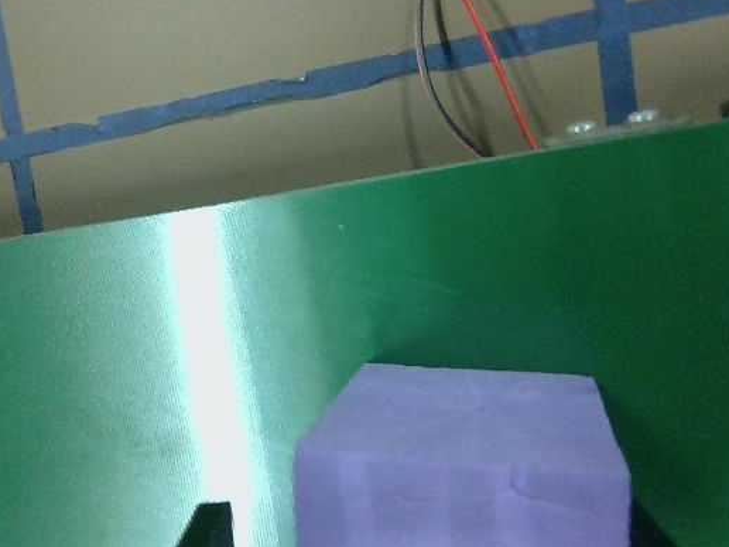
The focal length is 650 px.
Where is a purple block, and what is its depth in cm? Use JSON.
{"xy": [459, 493], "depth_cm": 12.2}
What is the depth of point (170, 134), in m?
0.257
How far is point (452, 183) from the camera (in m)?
0.162
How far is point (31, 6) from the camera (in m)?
0.264
